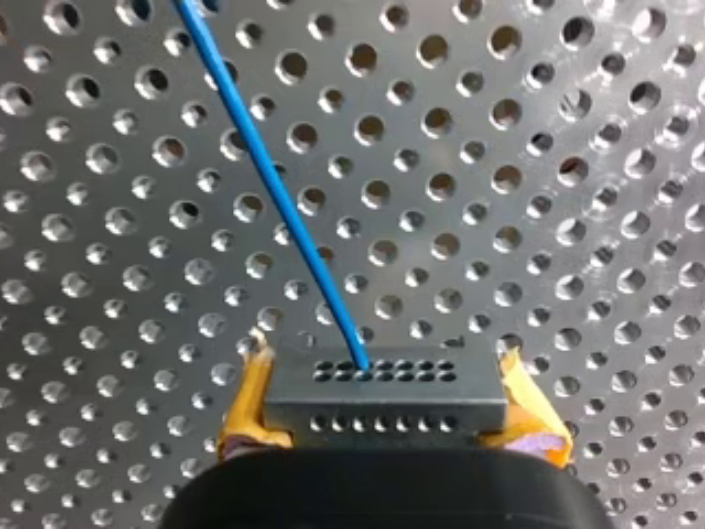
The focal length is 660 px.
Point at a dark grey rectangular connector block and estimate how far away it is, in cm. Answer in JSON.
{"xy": [424, 402], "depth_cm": 11.2}
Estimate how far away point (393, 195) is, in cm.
20.6
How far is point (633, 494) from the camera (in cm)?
26.3
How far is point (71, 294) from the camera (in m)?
0.219
